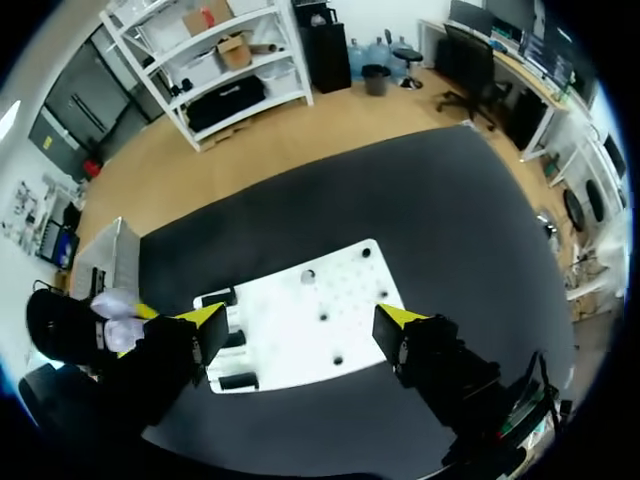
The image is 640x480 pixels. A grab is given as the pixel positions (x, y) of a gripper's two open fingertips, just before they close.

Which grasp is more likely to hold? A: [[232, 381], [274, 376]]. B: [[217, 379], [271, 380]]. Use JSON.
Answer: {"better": "B", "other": "finger_hits_object"}

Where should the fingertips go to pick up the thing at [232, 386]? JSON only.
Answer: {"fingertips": [[238, 366], [246, 394]]}

